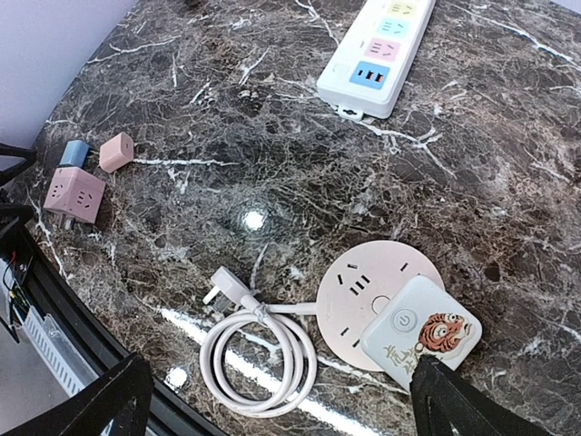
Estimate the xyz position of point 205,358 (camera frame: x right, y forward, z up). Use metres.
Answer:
(-0.070, 0.259, -0.127)

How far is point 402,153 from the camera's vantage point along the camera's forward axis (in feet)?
0.914

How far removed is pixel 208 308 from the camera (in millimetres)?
287

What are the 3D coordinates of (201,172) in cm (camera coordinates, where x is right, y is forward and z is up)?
(-9.1, 34.0, 5.2)

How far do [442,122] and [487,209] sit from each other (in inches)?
3.89

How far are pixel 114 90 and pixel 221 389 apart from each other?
495mm

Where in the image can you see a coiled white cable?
(259, 354)

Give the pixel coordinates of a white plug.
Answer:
[222,289]

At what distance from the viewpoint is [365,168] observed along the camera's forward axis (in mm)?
285

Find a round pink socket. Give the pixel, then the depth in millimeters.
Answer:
[363,291], 225 millimeters

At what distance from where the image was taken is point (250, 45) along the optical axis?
0.388m

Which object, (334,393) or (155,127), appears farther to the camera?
(155,127)

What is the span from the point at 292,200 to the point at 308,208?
1.8cm

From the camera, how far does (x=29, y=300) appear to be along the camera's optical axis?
1.236ft

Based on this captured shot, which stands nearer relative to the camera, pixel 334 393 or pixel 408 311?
pixel 408 311

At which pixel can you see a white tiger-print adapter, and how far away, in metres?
(422, 331), 0.152 metres

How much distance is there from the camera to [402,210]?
0.863 ft

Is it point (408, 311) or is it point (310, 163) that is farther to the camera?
point (310, 163)

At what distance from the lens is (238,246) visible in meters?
0.298

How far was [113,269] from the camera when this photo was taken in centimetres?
33.7

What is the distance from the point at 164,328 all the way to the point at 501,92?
44.4 centimetres
